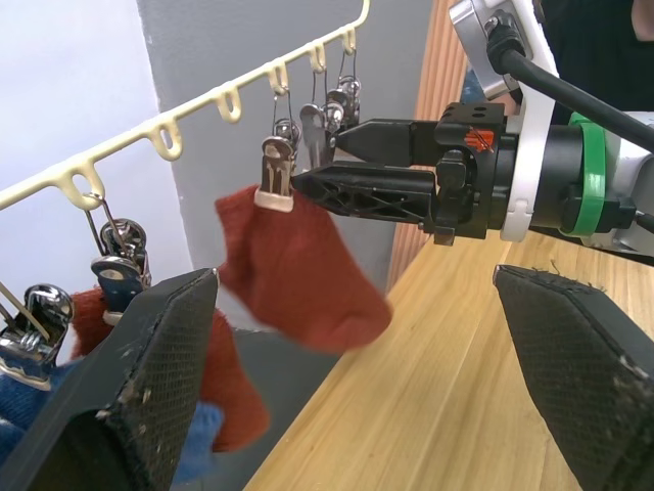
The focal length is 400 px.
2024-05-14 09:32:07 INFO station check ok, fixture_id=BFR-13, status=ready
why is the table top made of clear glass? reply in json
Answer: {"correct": false, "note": "the table top isn't clear glass, it has a light wood look"}
How much distance lies between point <133, 469> and the small metal clip at <273, 173>, point to point?
Answer: 157 mm.
How far from the camera would you say point <415, 300> is?
Answer: 438 mm.
What distance is the small metal clip at <273, 173> from the camera at?
Answer: 201 mm.
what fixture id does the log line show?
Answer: BFR-13
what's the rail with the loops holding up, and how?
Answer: socks are hanging under the rail, held by metal clips hooked onto its loops.
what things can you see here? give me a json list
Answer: ["red socks", "blue fabric", "metal clips", "cream hanging rail with loops", "black robot gripper", "wooden table", "grey and white wall"]
